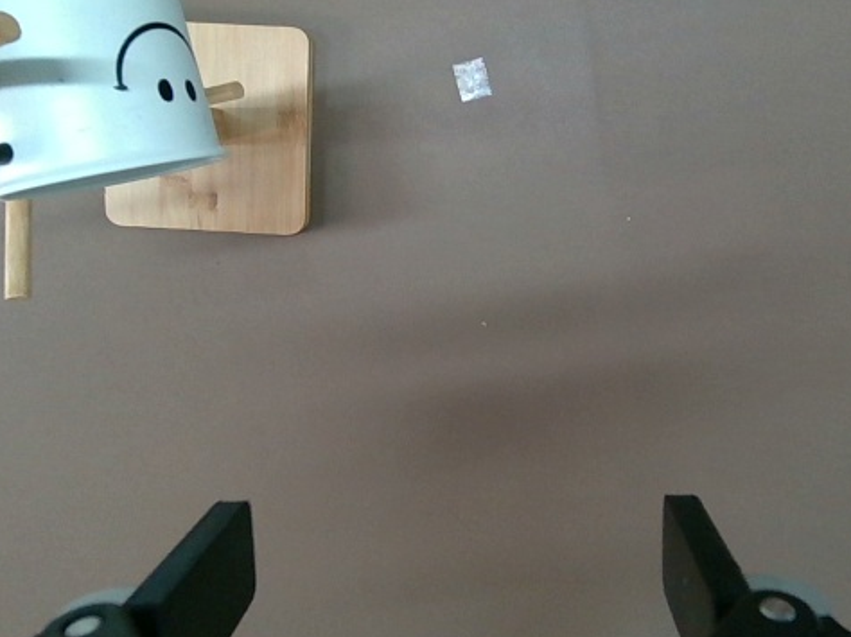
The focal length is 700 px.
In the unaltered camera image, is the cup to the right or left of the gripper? left
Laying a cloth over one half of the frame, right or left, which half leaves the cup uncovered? right
